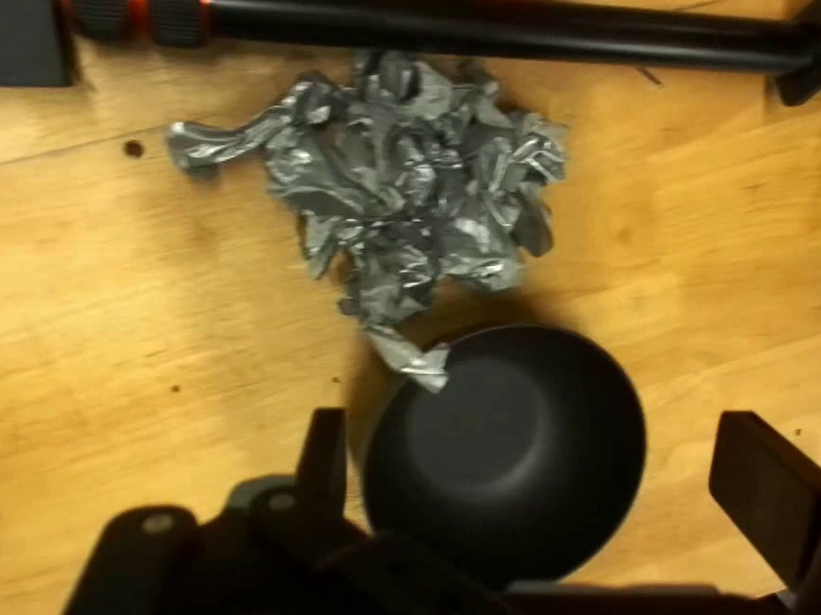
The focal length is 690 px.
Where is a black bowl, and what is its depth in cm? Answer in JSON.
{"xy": [503, 459], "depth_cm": 45.7}
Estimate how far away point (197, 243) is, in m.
0.374
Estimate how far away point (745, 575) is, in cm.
55.6
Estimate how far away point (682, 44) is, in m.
0.356
